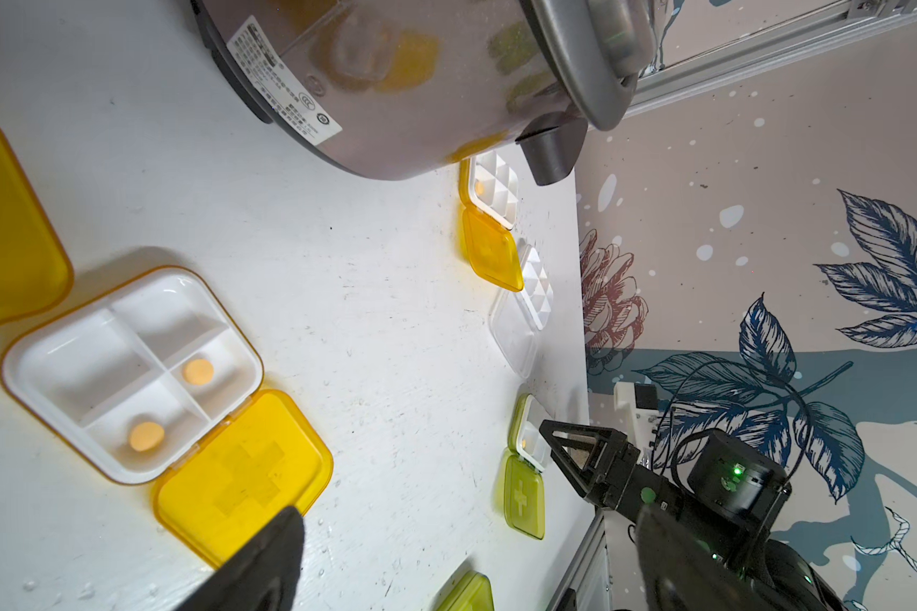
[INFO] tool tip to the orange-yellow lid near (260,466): 6.0 in
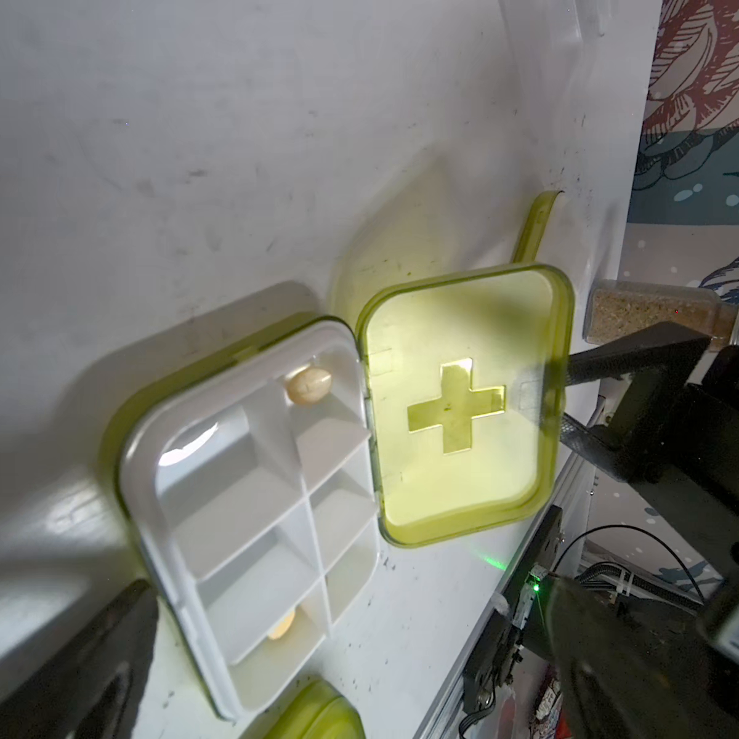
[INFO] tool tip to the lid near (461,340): 3.0 in
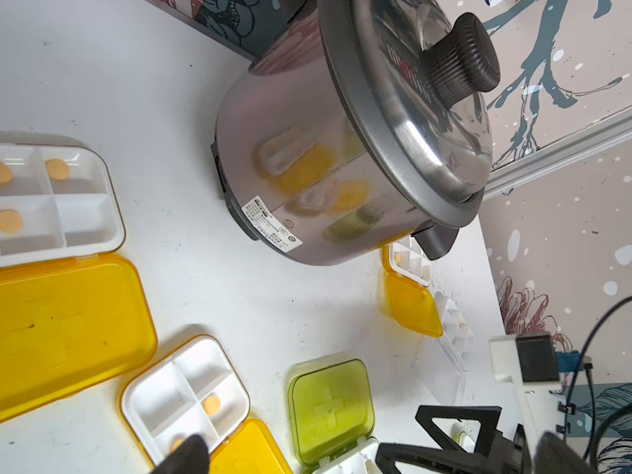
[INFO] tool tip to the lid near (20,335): 8.4 in
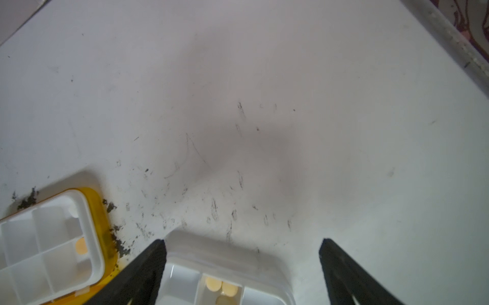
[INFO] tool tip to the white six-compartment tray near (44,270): 5.8 in
